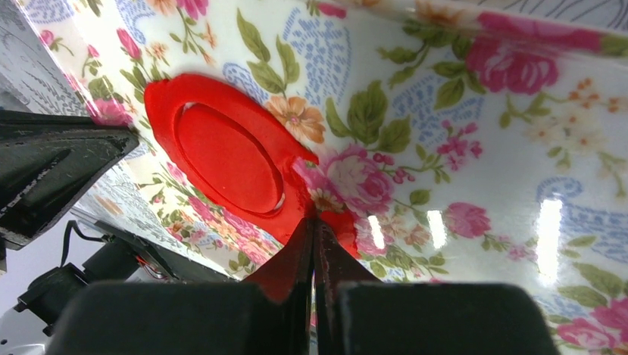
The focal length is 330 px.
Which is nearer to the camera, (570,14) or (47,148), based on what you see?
(570,14)

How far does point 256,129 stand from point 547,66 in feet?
0.305

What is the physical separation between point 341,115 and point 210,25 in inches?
2.11

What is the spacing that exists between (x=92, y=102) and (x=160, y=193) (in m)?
0.085

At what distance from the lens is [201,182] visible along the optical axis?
0.189 m

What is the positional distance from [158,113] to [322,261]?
4.78 inches

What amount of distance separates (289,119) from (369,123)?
0.106 feet

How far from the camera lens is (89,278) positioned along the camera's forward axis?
0.466 meters

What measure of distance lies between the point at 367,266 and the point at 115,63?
16.0 cm

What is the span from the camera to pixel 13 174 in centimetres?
17.1

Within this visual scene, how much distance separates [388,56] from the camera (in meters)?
0.084

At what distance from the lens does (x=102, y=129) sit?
0.193 metres

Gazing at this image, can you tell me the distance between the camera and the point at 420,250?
127 millimetres

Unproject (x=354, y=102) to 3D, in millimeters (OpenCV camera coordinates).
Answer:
(12, -22, 98)

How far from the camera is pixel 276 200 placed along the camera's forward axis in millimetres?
154

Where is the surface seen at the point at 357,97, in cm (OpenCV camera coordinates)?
(1.3, -2.4, 9.7)

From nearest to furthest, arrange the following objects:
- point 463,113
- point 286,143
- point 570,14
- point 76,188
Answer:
point 570,14 → point 463,113 → point 286,143 → point 76,188

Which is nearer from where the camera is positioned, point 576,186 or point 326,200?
point 576,186

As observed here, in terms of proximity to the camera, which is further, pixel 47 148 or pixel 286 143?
pixel 47 148

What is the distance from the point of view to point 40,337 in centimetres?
39.1

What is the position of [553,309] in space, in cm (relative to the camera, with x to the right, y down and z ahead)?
(8.2, 4.5, 11.0)

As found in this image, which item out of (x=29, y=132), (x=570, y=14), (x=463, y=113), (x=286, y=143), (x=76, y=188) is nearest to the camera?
(x=570, y=14)

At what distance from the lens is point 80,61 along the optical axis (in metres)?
0.170
